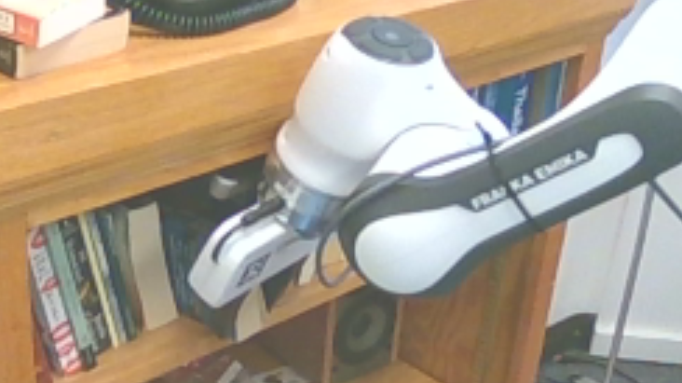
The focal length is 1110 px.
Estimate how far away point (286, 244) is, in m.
0.95
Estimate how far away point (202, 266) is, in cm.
91.8
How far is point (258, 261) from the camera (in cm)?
92.8
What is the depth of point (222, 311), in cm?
101.9
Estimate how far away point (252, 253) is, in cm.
90.0
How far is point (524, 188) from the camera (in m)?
0.72
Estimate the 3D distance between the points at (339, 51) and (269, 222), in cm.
16.2
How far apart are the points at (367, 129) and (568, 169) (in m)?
0.17
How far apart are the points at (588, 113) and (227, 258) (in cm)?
31.9
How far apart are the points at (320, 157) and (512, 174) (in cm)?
18.6
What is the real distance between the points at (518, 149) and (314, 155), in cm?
19.3
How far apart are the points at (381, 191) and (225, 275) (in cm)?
18.3
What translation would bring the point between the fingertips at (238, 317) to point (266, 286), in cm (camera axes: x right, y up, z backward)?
2.7, 3.0, 0.2
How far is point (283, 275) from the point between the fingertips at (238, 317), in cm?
6.3
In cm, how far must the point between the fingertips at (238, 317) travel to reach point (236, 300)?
7.9
